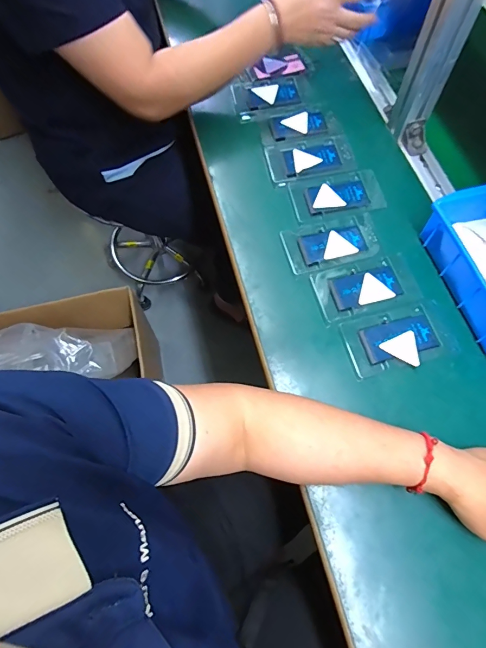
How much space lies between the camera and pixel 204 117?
63.2 centimetres

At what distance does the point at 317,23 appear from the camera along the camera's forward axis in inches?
21.40

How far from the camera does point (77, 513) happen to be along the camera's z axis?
8.06 inches

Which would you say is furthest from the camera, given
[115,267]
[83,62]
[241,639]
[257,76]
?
[115,267]

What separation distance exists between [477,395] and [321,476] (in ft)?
0.694

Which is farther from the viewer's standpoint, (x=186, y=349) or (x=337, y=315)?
(x=186, y=349)

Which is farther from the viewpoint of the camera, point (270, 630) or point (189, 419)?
point (270, 630)

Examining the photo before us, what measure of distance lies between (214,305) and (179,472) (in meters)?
0.979

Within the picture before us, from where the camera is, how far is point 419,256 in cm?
50.5

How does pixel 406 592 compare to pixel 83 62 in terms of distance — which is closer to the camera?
pixel 406 592

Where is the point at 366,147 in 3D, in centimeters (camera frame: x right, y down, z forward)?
(18.6, -26.7, 58.0)

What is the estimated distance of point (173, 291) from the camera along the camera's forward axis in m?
1.284

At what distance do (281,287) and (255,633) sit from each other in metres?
0.416

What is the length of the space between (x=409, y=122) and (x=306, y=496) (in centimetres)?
53.3

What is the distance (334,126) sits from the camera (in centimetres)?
59.3

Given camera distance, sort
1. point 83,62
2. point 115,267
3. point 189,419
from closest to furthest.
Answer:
point 189,419 → point 83,62 → point 115,267

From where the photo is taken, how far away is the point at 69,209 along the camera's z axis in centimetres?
158.5

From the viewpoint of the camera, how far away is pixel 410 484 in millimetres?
361

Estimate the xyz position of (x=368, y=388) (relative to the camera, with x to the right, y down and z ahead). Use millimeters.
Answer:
(147, 75, 450)

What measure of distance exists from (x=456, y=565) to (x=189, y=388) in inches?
12.53

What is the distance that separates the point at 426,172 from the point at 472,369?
306mm

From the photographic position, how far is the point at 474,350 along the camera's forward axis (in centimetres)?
45.6

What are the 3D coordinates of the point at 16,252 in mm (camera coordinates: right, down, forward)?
(-922, -290, 1557)
